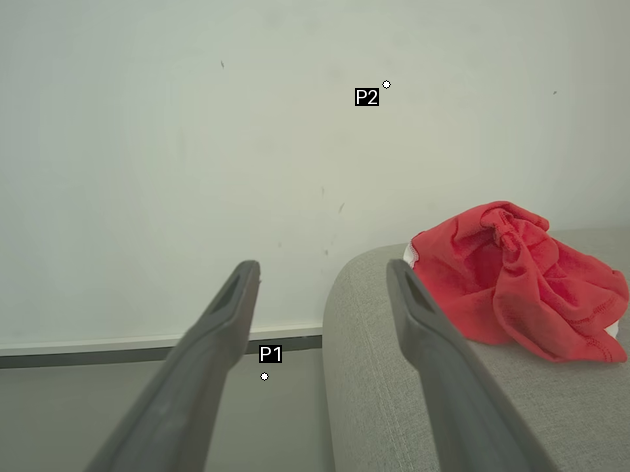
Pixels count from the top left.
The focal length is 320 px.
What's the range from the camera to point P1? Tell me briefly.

Its depth is about 67.4 cm.

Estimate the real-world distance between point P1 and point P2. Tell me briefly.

Approximately 61.5 cm.

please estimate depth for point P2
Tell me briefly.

The camera is 52.7 cm from point P2.

